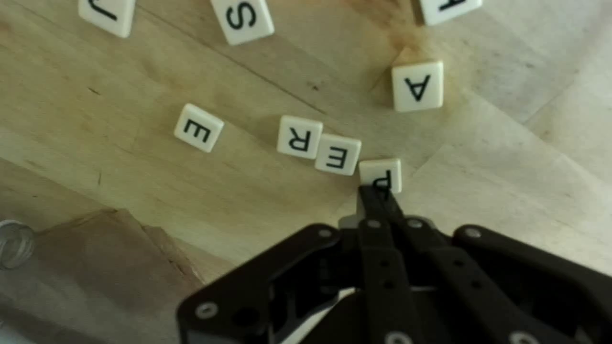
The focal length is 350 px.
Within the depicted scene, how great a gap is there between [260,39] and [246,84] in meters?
0.02

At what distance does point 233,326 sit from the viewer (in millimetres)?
85

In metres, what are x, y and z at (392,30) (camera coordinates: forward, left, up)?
(0.130, -0.031, 0.053)

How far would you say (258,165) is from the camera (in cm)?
17.5

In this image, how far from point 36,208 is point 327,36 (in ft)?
0.67

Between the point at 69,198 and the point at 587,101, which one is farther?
the point at 69,198

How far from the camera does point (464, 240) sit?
11.7cm

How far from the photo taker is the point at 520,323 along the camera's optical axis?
0.238 ft

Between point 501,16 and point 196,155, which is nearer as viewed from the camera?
point 501,16

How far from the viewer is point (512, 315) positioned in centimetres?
7.5

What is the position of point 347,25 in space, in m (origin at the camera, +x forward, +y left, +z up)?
(0.131, -0.014, 0.056)

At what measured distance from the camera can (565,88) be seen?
135 mm

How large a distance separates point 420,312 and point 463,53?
9.7cm

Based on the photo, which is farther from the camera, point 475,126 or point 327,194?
point 327,194

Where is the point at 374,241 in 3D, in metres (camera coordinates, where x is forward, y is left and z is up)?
(0.112, -0.021, -0.022)

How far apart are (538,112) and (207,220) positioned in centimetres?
17.2

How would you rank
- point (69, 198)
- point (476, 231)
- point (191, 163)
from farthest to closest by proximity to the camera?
point (69, 198)
point (191, 163)
point (476, 231)

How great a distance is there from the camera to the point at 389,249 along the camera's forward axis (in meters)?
0.10

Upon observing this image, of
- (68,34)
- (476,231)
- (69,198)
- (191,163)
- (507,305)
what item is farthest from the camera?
(69,198)

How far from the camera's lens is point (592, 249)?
181 millimetres

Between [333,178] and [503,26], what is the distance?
0.306 ft

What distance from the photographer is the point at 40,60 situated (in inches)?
6.10

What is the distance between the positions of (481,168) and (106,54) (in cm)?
17.2
